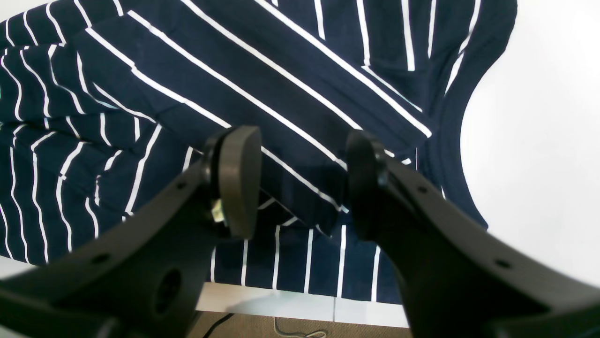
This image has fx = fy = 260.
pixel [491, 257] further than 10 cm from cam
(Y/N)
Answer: N
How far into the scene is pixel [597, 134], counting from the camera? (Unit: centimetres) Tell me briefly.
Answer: The estimated depth of pixel [597, 134] from the camera is 18 cm.
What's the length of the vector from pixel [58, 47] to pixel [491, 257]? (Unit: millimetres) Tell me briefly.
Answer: The segment joining pixel [58, 47] and pixel [491, 257] has a length of 273 mm.
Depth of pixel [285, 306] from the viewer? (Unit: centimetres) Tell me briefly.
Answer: The z-distance from the camera to pixel [285, 306] is 22 cm.
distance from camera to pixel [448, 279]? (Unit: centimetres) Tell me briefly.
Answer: In camera coordinates, pixel [448, 279] has a depth of 6 cm.
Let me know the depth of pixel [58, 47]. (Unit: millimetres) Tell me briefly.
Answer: Seen from the camera, pixel [58, 47] lies at a depth of 183 mm.
